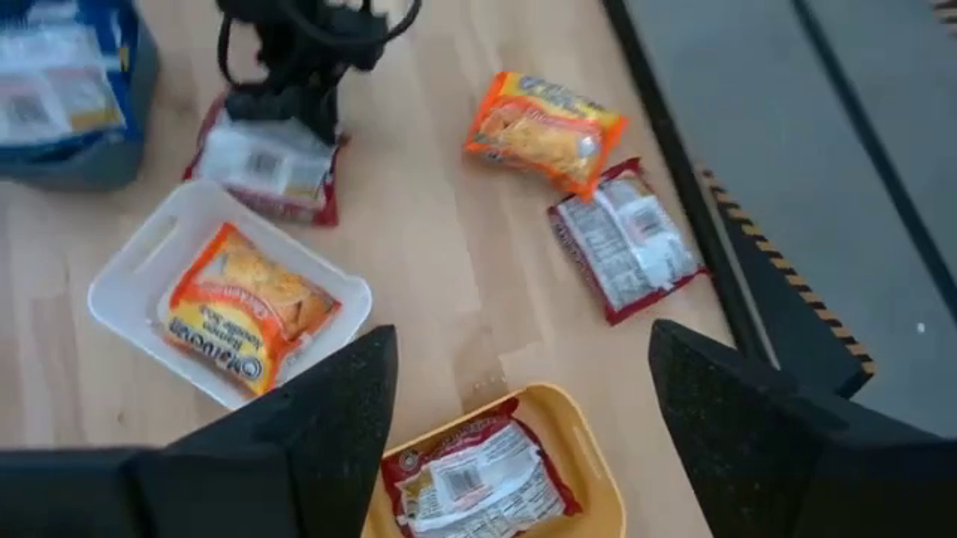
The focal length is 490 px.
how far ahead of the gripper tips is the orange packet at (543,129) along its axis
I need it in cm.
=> about 41.1 cm
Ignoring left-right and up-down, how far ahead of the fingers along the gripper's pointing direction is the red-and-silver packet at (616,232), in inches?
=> about 14.5 in
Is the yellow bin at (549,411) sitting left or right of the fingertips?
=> right
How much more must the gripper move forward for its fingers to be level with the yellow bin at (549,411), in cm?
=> about 27.3 cm
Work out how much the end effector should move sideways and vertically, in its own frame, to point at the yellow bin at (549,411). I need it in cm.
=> right by 5.5 cm, then down by 22.3 cm
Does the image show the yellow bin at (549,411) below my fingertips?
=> yes
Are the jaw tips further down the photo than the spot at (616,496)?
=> no
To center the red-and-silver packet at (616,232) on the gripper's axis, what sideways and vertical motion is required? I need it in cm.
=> right by 12.7 cm, then down by 8.2 cm
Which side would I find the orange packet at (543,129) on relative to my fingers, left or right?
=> right
